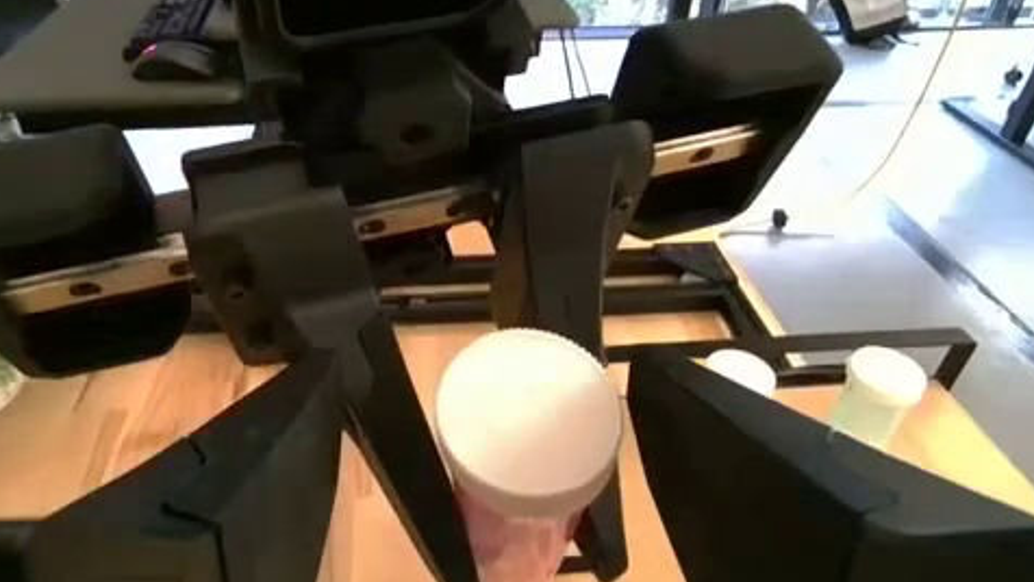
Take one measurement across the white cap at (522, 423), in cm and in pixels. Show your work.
Real span: about 2.6 cm
Edges: (435, 423), (620, 423)
Apparent span = 620 - 435 = 185 px
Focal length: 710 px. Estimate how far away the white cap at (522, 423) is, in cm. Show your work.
Distance from the camera = focal length * real span / apparent span = 710 * 2.6 / 185 = 10.0 cm
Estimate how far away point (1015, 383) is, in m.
1.73
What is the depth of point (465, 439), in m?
0.10
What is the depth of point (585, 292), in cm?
15.0
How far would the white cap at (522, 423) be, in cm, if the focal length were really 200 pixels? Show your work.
Distance from the camera = focal length * real span / apparent span = 200 * 2.6 / 185 = 2.8 cm
